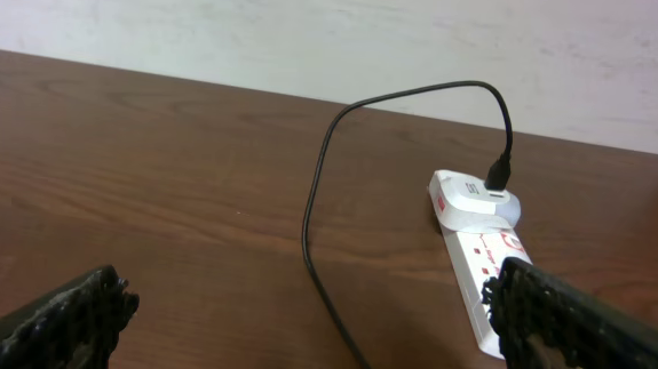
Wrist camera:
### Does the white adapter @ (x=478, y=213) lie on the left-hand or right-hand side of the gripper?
Right.

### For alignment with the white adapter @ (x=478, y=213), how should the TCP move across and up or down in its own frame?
Right 6.2 in / down 4.2 in.

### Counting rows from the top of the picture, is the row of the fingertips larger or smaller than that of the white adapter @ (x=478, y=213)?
Larger.

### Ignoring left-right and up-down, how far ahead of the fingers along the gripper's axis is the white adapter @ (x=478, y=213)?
Approx. 8.2 in.

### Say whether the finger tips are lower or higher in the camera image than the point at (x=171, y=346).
Higher.

